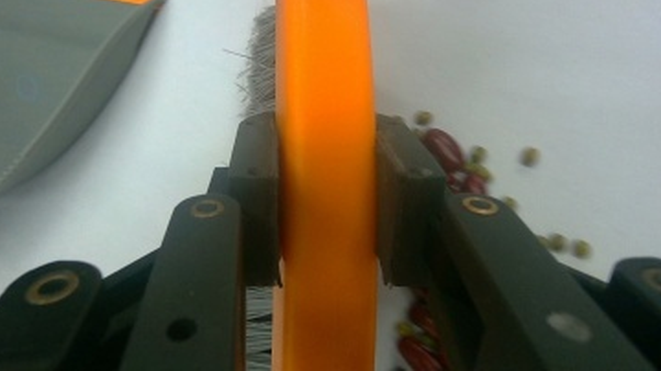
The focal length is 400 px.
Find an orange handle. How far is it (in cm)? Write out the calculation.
Position in the image: (325, 298)
Opposite edges: (281, 149), (372, 151)
Size in the image = √((372 - 281)² + (151 - 149)²) = 91 px
Real size ≈ 2.0 cm
Distance = focal length · real size / size in the image = 400 · 2.0 / 91 = 8.8 cm
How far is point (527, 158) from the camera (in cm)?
12.1
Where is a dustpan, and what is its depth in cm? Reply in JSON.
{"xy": [22, 33], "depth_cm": 22.5}
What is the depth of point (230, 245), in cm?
6.2
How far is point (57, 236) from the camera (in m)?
0.186
